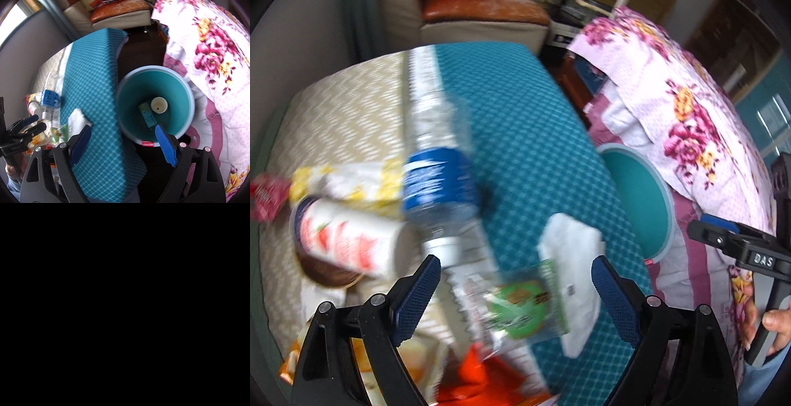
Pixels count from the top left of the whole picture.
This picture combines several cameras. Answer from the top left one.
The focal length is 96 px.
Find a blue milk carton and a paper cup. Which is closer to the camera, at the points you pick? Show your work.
Blue milk carton: pixel (147, 115), depth ≈ 45.1 cm
Paper cup: pixel (159, 105), depth ≈ 40.6 cm
Compare the depths: 40.6 < 45.1
Closer to the camera: paper cup
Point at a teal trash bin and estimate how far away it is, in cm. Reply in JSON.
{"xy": [189, 112], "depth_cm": 21.6}
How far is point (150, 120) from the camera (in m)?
0.442
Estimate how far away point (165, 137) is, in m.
0.084
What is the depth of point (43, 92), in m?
0.221
